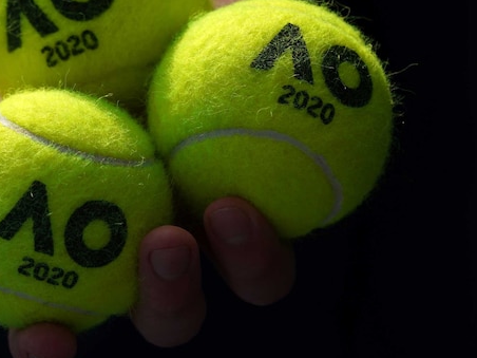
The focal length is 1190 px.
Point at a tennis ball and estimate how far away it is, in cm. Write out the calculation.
Pixel: (273, 112)
Edge pixels: (155, 70), (387, 154)
Span in pixels = sqrt((387 - 155)**2 + (154 - 70)**2) = 247 px
Physical span ~ 6.7 cm
Depth = focal length * physical span / span in pixels = 1190 * 6.7 / 247 = 32.3 cm
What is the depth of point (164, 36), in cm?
35.3
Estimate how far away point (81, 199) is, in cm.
31.5
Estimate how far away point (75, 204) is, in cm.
31.4
